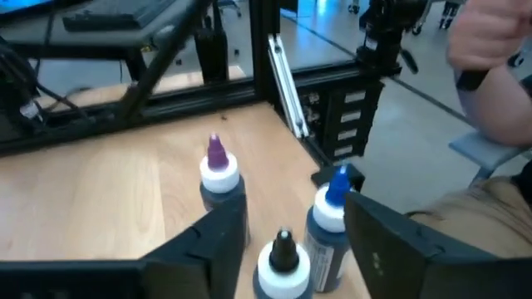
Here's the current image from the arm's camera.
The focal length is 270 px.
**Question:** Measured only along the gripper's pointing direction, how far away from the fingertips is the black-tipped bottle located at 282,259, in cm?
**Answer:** 0.5

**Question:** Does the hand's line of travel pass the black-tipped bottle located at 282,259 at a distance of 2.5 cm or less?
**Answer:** no

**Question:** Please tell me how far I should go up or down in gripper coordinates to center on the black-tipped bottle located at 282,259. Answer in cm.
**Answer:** down by 3.5

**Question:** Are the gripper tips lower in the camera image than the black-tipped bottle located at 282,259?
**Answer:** no

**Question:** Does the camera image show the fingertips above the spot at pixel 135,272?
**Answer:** yes

